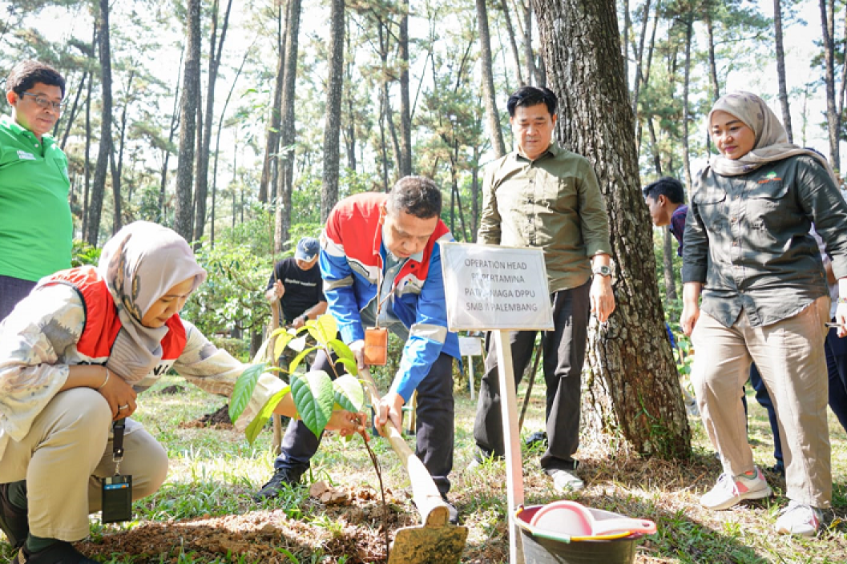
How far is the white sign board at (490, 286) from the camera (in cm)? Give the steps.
Endpoints: (443, 284), (548, 284)
Actual size ≈ 34.9 cm
Apparent size = 548 − 443 = 105 px
Focal length ≈ 590 px
Distance from the camera = focal length × actual size / apparent size = 590 × 34.9 / 105 = 196.1 cm
